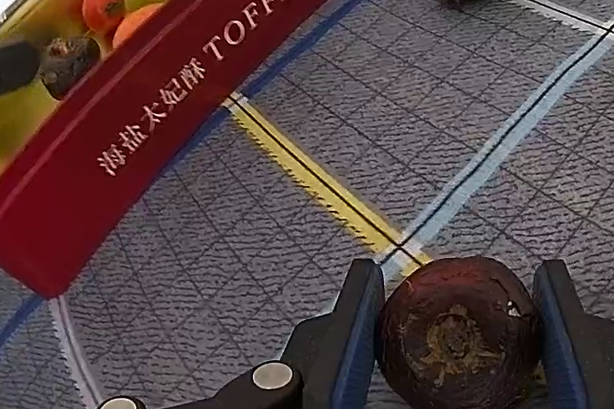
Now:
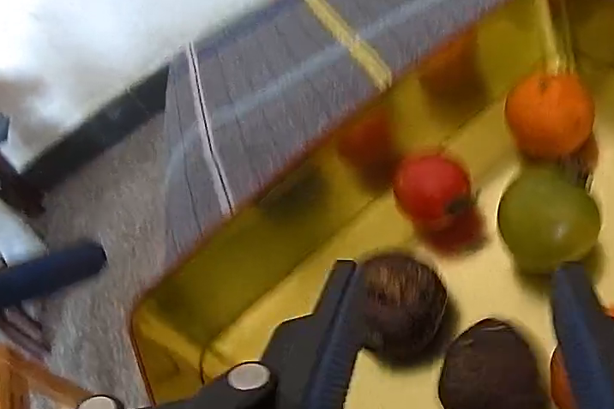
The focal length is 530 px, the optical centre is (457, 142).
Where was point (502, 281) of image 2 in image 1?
hidden
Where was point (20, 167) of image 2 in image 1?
out of view
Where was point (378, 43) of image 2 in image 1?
out of view
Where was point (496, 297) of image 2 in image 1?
hidden
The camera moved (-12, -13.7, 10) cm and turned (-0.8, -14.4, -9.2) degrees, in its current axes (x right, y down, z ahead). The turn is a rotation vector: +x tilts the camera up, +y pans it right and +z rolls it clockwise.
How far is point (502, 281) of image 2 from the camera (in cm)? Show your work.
Match in image 1: hidden, so can't triangulate
Estimated depth ≈ 19.4 cm
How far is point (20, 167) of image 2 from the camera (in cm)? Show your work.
Match in image 1: out of view, so can't triangulate
Estimated depth ≈ 144.2 cm
